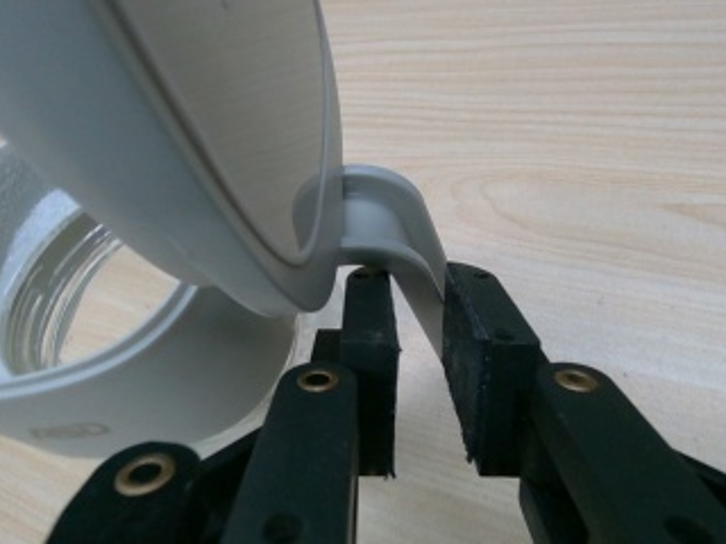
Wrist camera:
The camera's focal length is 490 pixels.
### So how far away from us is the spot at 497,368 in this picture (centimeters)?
7.5 centimeters

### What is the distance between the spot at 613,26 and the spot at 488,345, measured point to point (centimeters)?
24.5 centimeters

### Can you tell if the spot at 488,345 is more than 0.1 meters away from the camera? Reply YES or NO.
NO

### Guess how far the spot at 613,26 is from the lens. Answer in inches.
9.7 inches

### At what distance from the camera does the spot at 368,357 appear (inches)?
3.0 inches

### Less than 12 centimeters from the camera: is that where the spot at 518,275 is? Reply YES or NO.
NO

